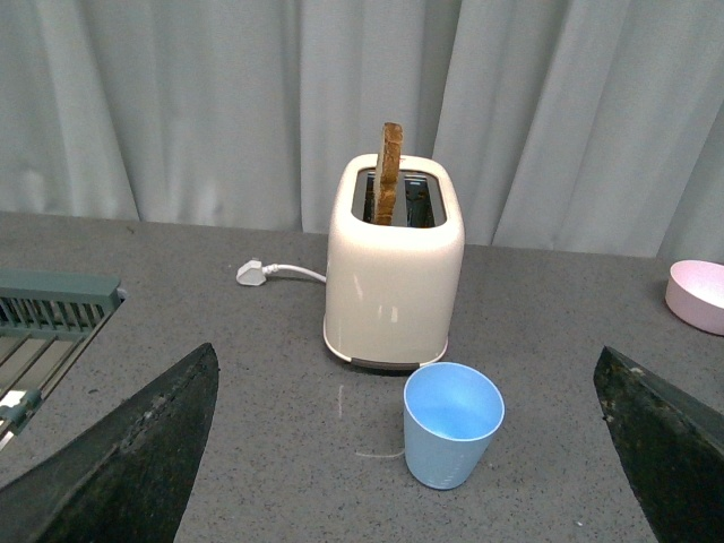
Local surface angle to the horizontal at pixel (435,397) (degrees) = 68
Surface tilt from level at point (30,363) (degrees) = 6
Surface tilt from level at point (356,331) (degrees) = 86
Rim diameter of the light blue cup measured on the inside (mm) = 74
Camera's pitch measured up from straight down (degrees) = 57
